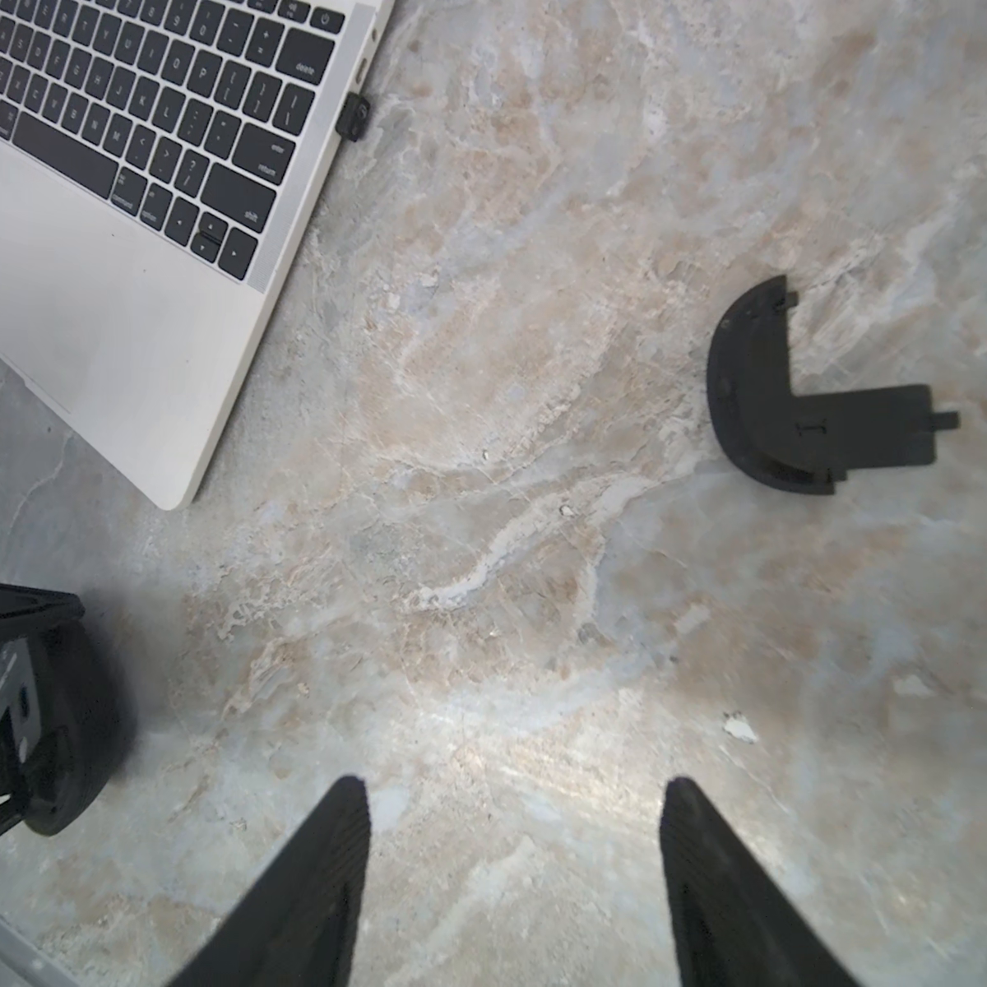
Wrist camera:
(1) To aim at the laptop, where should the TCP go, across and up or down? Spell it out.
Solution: left one hundred ninety millimetres, up one hundred one millimetres
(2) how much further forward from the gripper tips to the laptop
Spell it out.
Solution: two hundred thirty-one millimetres
